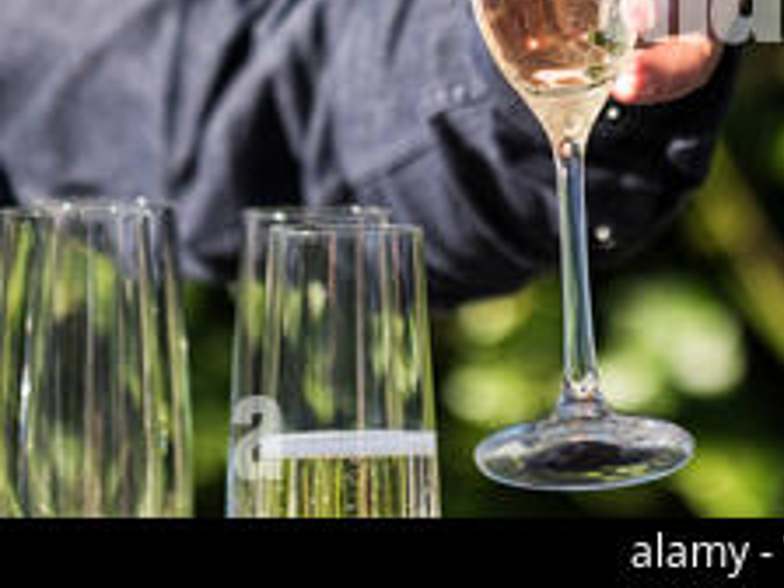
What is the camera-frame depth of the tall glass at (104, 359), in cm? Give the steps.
Edge pixels: (104, 201), (102, 517)
Physical span across the view: about 7.7 cm
Span in pixels = sqrt((104 - 102)^2 + (517 - 201)^2) = 316 px
Focal length: about 4490 px
Distance from the camera = focal length * physical span / span in pixels = 4490 * 7.7 / 316 = 109.4 cm
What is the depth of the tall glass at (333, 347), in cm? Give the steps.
Edge pixels: (333, 214), (333, 517)
Physical span across the view: about 7.5 cm
Span in pixels = 517 - 214 = 303 px
Distance from the camera = focal length * physical span / span in pixels = 4490 * 7.5 / 303 = 111.1 cm
